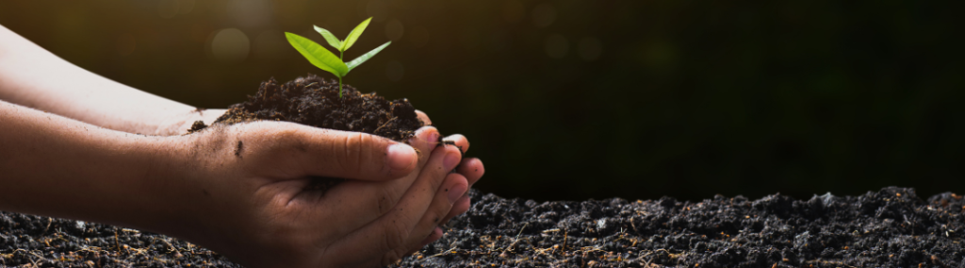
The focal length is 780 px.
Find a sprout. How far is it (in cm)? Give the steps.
Location: (330, 58)
Endpoints: (291, 45), (388, 45)
Size in pixels = 388 − 291 = 97 px
Real size ≈ 5.7 cm
Depth = focal length × real size / size in pixels = 780 × 5.7 / 97 = 45.8 cm
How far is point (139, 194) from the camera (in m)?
0.408
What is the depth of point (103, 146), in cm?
40.2
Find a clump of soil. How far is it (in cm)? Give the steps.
Location: (323, 112)
Endpoints: (194, 122), (422, 122)
Size in pixels = 422 − 194 = 228 px
Real size ≈ 13.8 cm
Depth = focal length × real size / size in pixels = 780 × 13.8 / 228 = 47.2 cm
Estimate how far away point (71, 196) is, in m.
0.405
